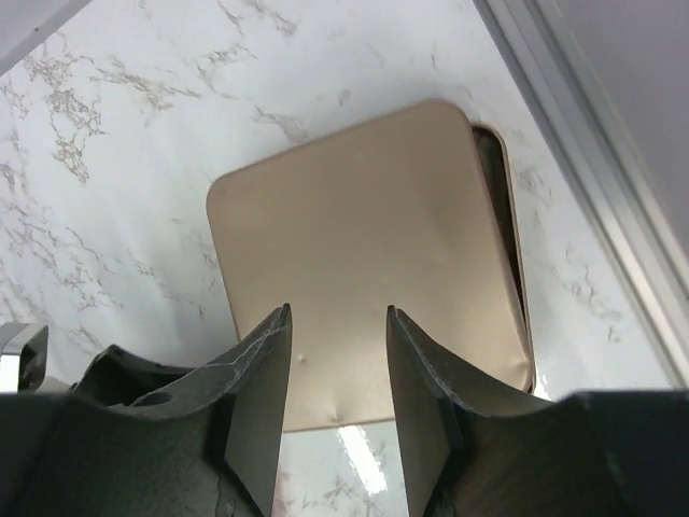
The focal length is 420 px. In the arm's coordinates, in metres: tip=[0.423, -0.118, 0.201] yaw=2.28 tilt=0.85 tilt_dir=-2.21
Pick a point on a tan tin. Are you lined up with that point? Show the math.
Tan tin: pixel (366, 226)
Going straight down, the gripper lands at: (383, 286)
Error right in the image ~ -0.011 m
Error up in the image ~ 0.037 m
Image right, in the arm's axes = (cos(yaw), sin(yaw)) = (cos(2.28), sin(2.28)) = (-0.651, 0.759)
Image up, in the arm's axes = (-sin(yaw), cos(yaw)) = (-0.759, -0.651)
Move = error right * image right + error up * image up = -0.011 * (-0.651, 0.759) + 0.037 * (-0.759, -0.651) = (-0.021, -0.032) m
Goal = tip + move = (0.423, -0.118) + (-0.021, -0.032) = (0.402, -0.150) m
Length of the move = sqrt((-0.021)**2 + (-0.032)**2) = 0.038 m
Lined up (within 0.02 m)? 0.038 >= 0.02, so no
